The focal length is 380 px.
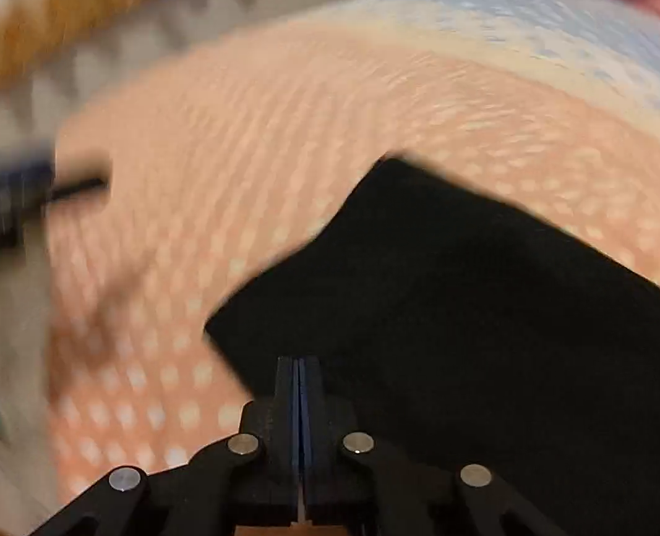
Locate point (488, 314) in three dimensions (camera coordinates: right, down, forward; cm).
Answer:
(6.6, 1.9, 14.8)

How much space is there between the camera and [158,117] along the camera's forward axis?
354mm

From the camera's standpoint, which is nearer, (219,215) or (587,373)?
(587,373)

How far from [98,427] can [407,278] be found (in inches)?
6.44

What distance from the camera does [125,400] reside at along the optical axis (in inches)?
6.14

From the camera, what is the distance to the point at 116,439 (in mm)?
144

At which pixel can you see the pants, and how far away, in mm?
(505, 306), 148 mm

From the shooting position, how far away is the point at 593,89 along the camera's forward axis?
10.61 inches

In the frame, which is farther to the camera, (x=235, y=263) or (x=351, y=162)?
(x=351, y=162)

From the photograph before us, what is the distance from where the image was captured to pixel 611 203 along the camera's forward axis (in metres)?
0.185

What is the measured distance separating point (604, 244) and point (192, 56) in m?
0.606

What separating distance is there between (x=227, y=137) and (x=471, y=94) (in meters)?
0.208

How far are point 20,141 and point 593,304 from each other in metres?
1.450

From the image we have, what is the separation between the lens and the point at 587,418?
111mm

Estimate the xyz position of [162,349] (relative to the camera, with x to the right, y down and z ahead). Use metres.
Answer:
(-0.081, 0.040, 0.171)

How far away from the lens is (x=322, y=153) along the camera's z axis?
0.823 feet

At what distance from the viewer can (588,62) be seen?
1.012 feet

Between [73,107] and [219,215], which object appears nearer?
[219,215]
